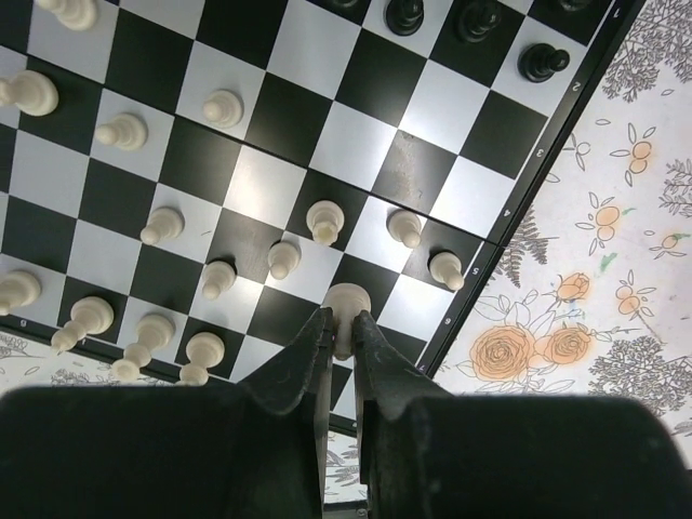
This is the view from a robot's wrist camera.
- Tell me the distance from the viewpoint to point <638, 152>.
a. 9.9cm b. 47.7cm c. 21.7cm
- c. 21.7cm
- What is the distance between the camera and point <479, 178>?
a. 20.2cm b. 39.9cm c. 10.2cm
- a. 20.2cm
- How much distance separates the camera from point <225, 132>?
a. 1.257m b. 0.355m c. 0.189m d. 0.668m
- c. 0.189m
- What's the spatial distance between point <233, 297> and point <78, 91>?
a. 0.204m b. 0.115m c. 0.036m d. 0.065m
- b. 0.115m
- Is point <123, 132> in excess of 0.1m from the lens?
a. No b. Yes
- b. Yes
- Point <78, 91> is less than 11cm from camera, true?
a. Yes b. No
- b. No
